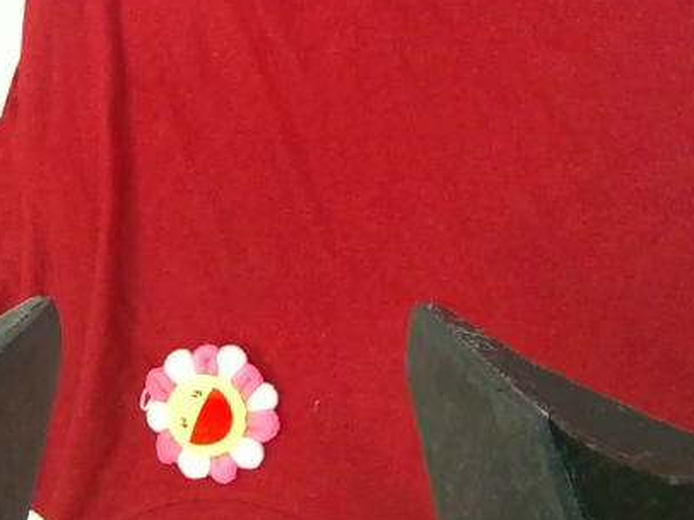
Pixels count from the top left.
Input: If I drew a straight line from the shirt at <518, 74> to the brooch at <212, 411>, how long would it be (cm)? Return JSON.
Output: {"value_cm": 22.2}
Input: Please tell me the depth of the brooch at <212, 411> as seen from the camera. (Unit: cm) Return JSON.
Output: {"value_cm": 36.8}
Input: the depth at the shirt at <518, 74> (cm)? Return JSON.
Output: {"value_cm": 35.7}
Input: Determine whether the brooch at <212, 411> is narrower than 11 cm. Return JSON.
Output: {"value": true}
